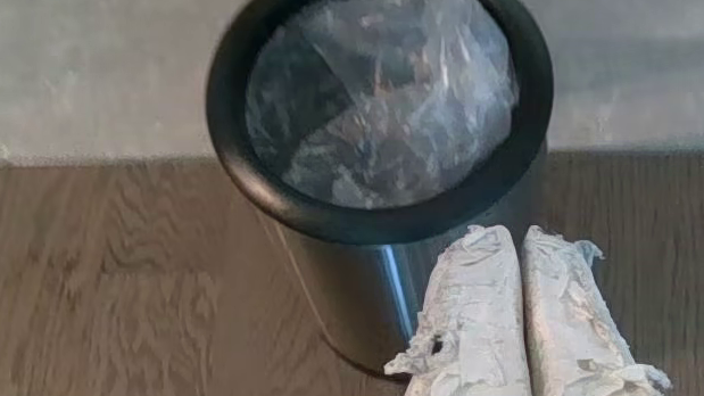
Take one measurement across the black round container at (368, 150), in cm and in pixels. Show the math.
True size ~ 19.3 cm
Edges: (264, 213), (545, 44)
Size in the image = sqrt((545 - 264)**2 + (213 - 44)**2) = 328 px
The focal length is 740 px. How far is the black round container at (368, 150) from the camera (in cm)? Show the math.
Distance = focal length * true size / size in the image = 740 * 19.3 / 328 = 43.5 cm
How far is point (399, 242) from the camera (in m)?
0.406
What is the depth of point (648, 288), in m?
0.743
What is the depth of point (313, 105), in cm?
45.8
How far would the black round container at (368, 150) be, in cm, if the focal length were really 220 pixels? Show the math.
Distance = focal length * true size / size in the image = 220 * 19.3 / 328 = 12.9 cm
